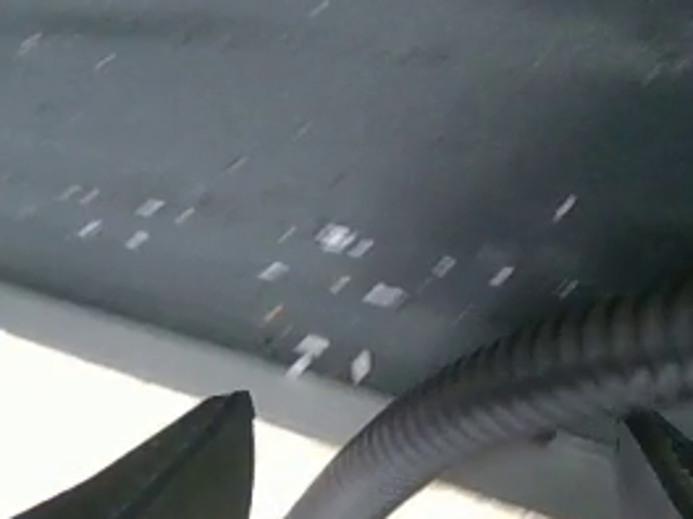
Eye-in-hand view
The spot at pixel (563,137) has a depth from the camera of 11.7 cm.
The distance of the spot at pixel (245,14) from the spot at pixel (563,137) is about 4.8 cm.
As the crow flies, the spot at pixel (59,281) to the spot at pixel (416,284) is 11.1 cm.
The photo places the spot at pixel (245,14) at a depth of 13.9 cm.
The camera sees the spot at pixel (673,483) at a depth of 10.6 cm.
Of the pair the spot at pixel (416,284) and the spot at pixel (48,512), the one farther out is the spot at pixel (416,284).
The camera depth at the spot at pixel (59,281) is 23.3 cm.
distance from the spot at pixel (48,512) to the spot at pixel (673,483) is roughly 6.4 cm
